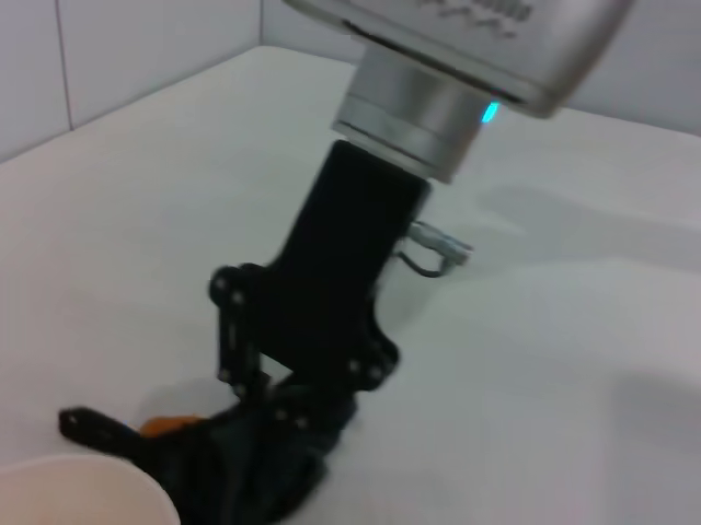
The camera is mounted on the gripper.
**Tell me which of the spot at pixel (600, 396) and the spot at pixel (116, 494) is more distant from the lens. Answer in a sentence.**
For the spot at pixel (600, 396) versus the spot at pixel (116, 494), the deeper object is the spot at pixel (600, 396).

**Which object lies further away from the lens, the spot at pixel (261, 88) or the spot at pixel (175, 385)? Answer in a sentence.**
Of the spot at pixel (261, 88) and the spot at pixel (175, 385), the one farther from the camera is the spot at pixel (261, 88).

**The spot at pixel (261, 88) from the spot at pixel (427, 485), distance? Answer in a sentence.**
The distance of the spot at pixel (261, 88) from the spot at pixel (427, 485) is about 56.2 cm.

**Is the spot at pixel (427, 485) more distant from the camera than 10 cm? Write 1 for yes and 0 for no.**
1

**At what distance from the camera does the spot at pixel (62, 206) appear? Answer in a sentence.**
The distance from the camera to the spot at pixel (62, 206) is 50.6 cm.

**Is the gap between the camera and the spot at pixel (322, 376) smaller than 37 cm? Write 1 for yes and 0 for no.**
1

